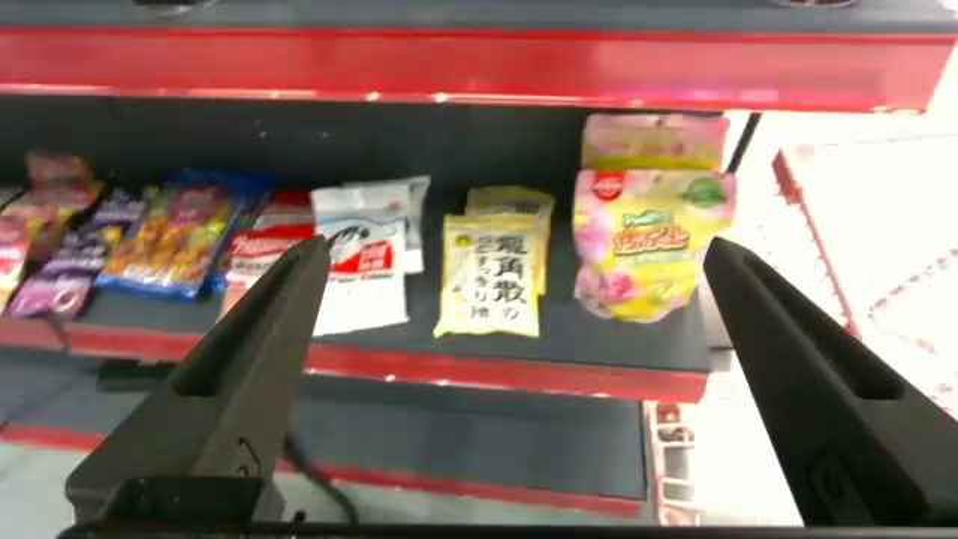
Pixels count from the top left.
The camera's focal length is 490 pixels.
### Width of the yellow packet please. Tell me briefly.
Around 122 millimetres across.

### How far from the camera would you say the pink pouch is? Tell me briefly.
Its depth is about 545 millimetres.

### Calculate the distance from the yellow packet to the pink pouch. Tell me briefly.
The distance is about 218 millimetres.

